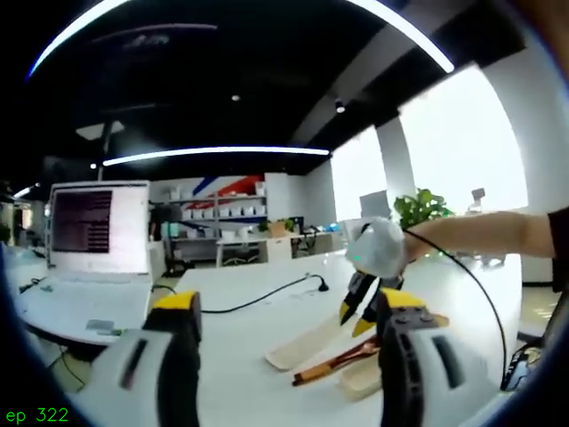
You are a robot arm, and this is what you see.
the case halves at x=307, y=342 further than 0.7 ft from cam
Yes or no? Yes.
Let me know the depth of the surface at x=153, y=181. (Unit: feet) 14.7 ft.
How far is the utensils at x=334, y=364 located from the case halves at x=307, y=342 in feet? 0.3 ft.
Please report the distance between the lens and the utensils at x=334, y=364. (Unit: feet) 0.7 ft.
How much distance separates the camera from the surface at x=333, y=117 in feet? 9.9 ft.
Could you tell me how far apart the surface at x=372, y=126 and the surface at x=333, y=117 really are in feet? 2.5 ft.
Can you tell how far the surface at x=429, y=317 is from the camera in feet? 0.2 ft.
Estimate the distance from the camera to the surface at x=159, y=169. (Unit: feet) 14.4 ft.
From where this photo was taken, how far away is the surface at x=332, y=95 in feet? 7.5 ft.
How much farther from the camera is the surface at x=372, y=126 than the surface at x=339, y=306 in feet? 8.4 ft.
